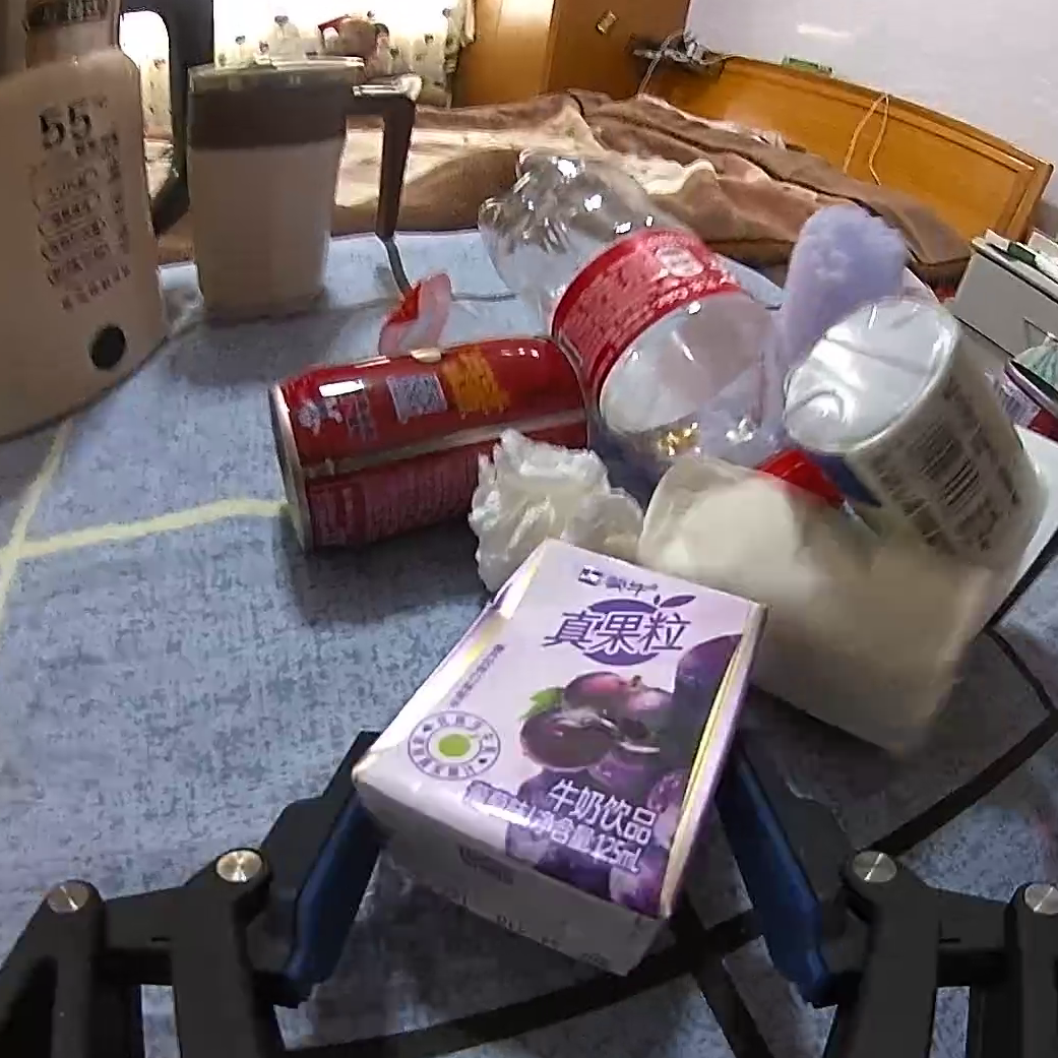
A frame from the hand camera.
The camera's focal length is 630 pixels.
width across the red can located at (x=378, y=441) - 1.9 in.
the blue-grey cloth located at (x=181, y=676) camera range - 5.4 in.
